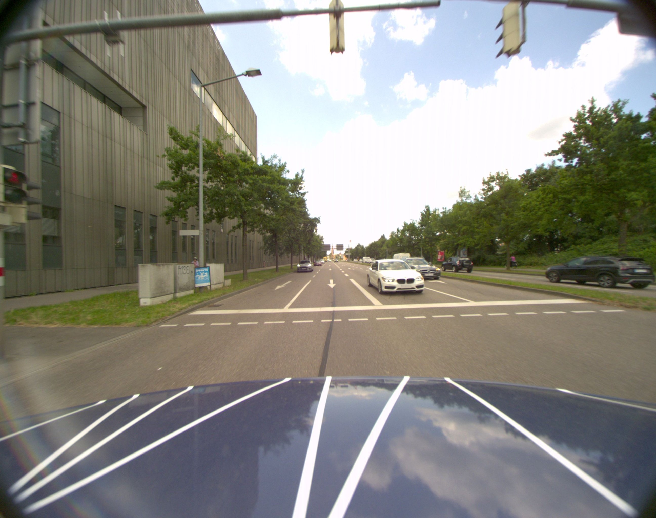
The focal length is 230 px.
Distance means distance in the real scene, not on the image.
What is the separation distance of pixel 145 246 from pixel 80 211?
4405 mm

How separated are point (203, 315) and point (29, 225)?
4205 millimetres

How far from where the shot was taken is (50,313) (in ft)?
22.9

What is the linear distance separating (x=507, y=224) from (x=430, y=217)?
14125mm

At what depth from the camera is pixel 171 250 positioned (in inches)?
722

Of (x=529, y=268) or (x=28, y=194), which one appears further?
(x=529, y=268)

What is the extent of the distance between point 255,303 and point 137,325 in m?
3.72

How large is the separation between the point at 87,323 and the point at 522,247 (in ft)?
139

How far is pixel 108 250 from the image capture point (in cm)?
1325

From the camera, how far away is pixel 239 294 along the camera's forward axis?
36.7 ft

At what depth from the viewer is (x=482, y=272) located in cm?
2499

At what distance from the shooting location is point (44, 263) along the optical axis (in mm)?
10216

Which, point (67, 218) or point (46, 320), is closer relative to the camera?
point (46, 320)

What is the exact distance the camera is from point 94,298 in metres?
8.95

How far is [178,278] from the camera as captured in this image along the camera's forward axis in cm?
877

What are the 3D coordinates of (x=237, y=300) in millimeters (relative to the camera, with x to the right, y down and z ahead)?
(-3931, 1671, 9878)

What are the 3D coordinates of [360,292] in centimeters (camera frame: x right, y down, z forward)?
(148, 146, 1089)

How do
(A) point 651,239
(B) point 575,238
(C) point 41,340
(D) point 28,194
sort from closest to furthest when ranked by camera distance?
(D) point 28,194 < (C) point 41,340 < (A) point 651,239 < (B) point 575,238

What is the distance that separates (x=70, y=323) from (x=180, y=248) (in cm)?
1481

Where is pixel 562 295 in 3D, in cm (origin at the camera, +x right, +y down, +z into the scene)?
(783, 112, 774)

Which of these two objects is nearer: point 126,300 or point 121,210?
point 126,300

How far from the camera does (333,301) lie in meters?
9.03

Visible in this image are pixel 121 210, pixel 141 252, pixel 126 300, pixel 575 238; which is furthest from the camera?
pixel 575 238
